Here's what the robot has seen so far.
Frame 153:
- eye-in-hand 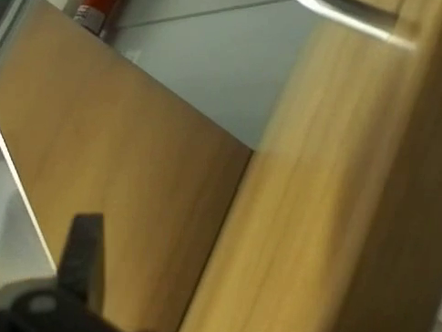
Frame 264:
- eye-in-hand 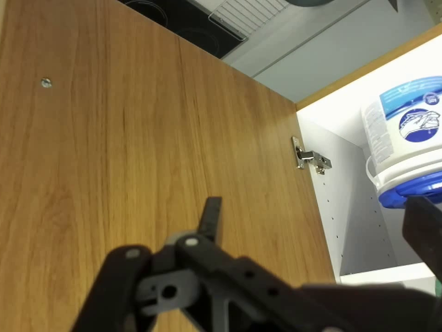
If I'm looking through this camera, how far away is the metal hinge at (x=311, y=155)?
563 millimeters
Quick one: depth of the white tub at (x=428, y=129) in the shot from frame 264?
519 millimeters
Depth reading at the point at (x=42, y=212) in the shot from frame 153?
449 millimeters
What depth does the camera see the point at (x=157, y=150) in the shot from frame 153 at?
504 millimeters
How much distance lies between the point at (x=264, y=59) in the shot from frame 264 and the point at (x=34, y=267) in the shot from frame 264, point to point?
1030 millimeters
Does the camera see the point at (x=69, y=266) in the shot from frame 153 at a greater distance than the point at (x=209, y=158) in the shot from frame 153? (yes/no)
No
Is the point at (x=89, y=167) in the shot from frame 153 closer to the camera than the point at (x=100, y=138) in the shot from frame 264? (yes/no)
No
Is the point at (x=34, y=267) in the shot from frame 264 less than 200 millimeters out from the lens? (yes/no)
No
